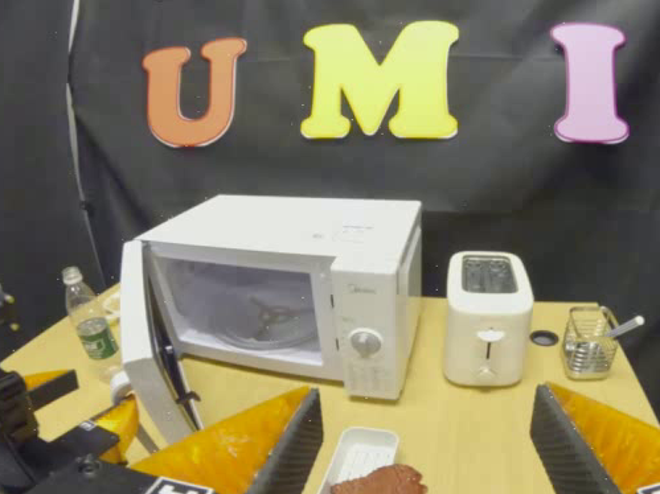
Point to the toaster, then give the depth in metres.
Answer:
(490,318), 0.530 metres

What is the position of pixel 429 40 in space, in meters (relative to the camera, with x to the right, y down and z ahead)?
(0.199, -0.518, 0.802)

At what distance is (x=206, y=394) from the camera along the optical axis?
625mm

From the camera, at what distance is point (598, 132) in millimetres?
720

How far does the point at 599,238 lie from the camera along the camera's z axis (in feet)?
2.58

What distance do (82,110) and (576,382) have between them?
57.36 inches

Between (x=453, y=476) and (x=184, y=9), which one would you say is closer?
(x=453, y=476)

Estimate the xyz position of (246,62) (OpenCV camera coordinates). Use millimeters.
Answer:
(-224, -501, 924)

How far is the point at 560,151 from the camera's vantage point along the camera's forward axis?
0.77 m

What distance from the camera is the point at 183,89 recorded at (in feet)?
3.25

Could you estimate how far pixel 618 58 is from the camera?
2.116 ft

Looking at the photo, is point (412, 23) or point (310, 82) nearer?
point (412, 23)

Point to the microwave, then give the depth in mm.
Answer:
(281, 293), 801 mm

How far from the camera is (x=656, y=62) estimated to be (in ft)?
2.00

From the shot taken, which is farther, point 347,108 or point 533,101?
point 347,108

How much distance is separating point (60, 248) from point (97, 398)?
2.479 feet

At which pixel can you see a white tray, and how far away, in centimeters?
[351, 465], 44.4 centimeters

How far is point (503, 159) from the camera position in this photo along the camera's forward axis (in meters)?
0.82

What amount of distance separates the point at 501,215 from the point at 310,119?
0.51 m

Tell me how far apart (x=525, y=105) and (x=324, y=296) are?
0.62 meters
